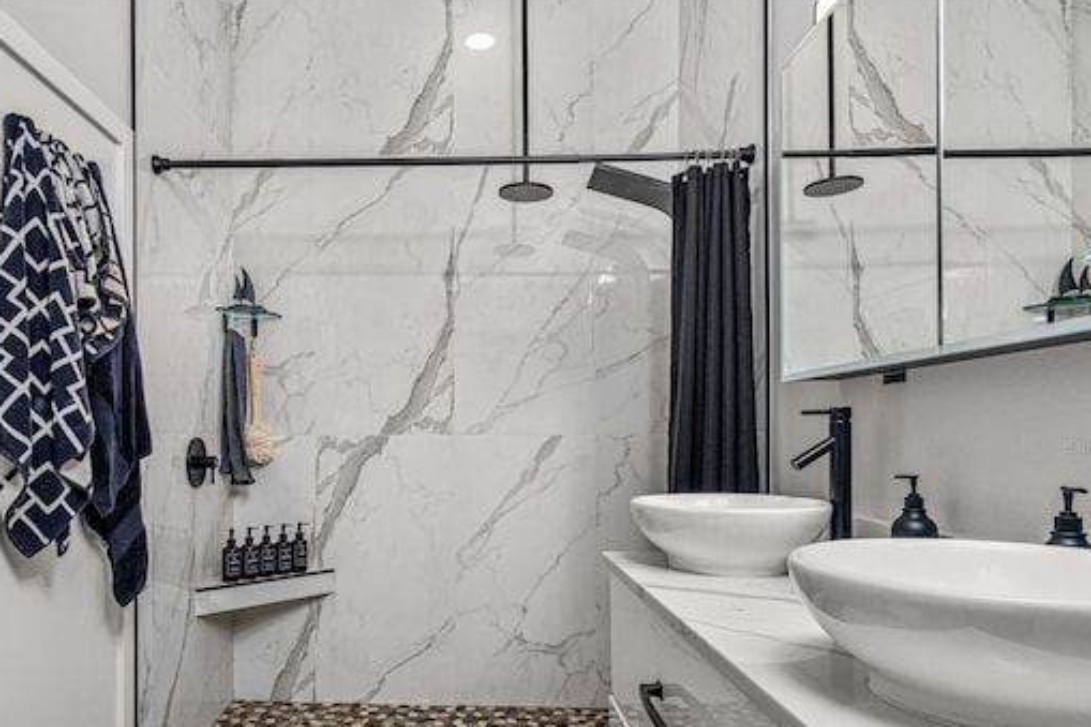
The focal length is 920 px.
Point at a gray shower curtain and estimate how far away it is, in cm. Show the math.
Pixel: (712, 335)
Edge pixels: (712, 168), (712, 490)
Size in pixels = 490 - 168 = 322 px
Actual size ≈ 82.5 cm
Depth = focal length * actual size / size in pixels = 920 * 82.5 / 322 = 235.7 cm
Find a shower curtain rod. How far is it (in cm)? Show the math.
Pixel: (442, 161)
Edge pixels: (151, 166), (751, 153)
Size in pixels = sqrt((751 - 151)^2 + (166 - 153)^2) = 600 px
Actual size ≈ 157.2 cm
Depth = focal length * actual size / size in pixels = 920 * 157.2 / 600 = 241.0 cm
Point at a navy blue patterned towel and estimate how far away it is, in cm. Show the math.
Pixel: (33, 359)
Edge pixels: (24, 119), (37, 552)
Size in pixels = sqrt((37 - 24)^2 + (552 - 119)^2) = 433 px
Actual size ≈ 85.9 cm
Depth = focal length * actual size / size in pixels = 920 * 85.9 / 433 = 182.5 cm
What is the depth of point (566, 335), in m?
3.071
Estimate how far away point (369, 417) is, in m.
3.087
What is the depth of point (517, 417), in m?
3.078
